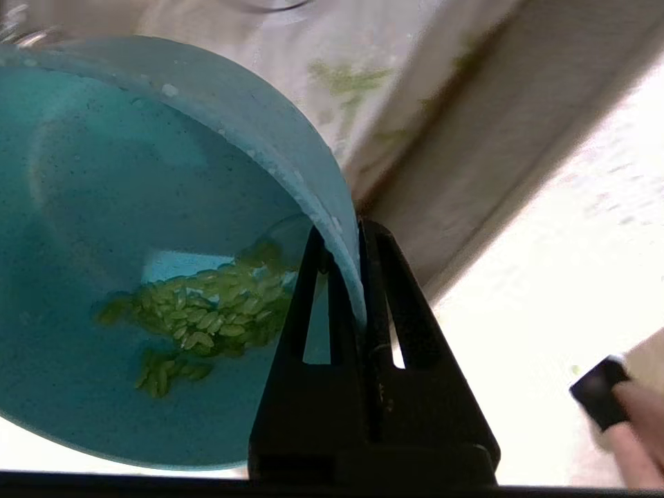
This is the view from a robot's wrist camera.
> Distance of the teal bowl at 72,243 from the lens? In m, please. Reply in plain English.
The distance from the camera to the teal bowl at 72,243 is 0.166 m.
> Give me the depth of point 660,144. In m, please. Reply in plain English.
From where the picture was taken, point 660,144 is about 0.206 m away.
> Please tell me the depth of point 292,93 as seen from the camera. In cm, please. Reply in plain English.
From the viewpoint of this photo, point 292,93 is 39.8 cm away.
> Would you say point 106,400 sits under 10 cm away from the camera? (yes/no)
No.
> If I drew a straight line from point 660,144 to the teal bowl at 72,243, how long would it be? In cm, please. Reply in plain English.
Taking depth into account, point 660,144 and the teal bowl at 72,243 are 25.5 cm apart.
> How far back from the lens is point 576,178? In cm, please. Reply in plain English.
Along the camera's viewing axis, point 576,178 is 21.5 cm out.
